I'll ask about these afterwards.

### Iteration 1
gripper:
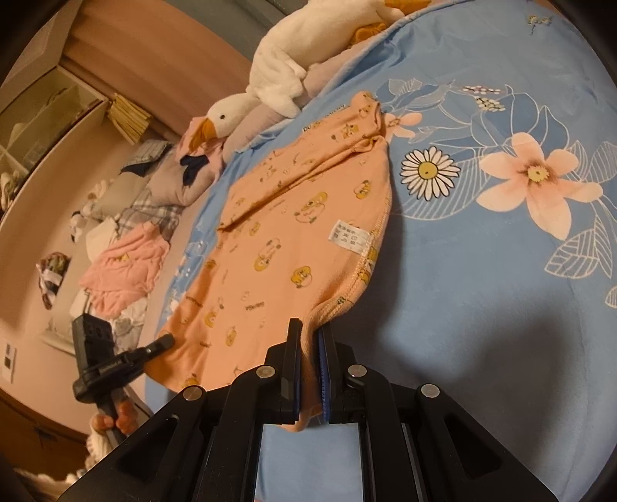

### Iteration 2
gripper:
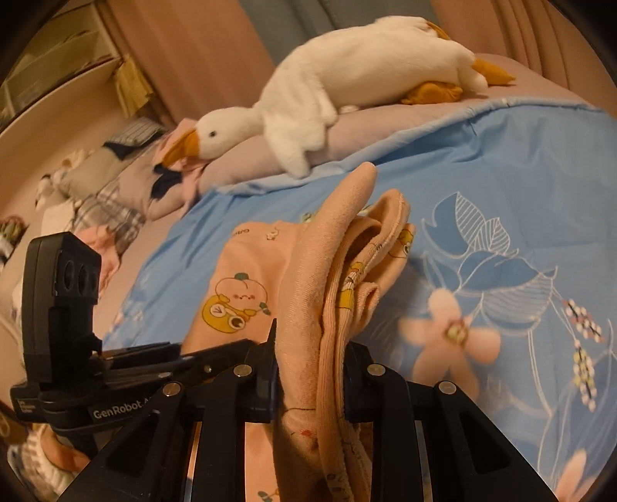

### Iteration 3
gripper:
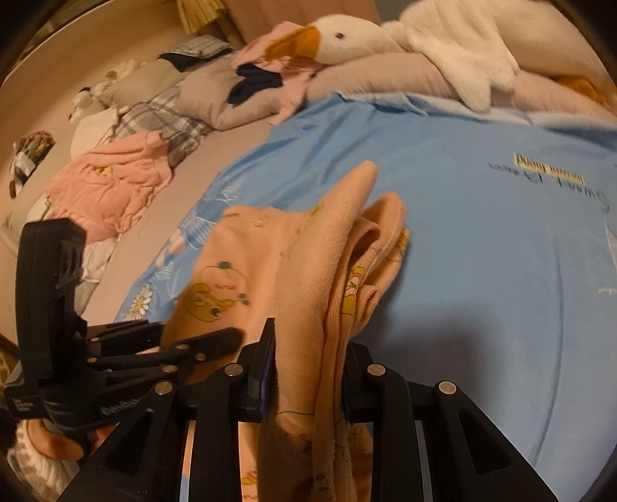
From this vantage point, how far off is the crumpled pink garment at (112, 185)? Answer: 45.9 cm.
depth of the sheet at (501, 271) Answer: 12.5 cm.
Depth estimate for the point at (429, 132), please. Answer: 23.8 cm.
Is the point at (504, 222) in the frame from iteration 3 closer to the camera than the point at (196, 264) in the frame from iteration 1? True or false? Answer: True.
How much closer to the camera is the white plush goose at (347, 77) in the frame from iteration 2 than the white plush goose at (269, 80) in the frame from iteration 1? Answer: 18.0 cm.
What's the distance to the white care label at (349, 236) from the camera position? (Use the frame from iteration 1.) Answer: 21.0 cm.
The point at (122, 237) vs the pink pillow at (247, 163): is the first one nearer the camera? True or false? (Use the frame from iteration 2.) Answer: False.
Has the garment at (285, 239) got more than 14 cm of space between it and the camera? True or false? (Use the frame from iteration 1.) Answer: True.
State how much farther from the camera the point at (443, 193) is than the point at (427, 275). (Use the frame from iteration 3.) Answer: 3.2 cm.
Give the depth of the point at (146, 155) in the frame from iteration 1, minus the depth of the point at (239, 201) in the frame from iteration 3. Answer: 83.6 cm.
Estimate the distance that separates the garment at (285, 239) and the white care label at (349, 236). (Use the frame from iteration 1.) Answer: 9.6 cm.
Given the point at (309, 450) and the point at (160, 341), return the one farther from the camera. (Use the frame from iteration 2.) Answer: The point at (160, 341).
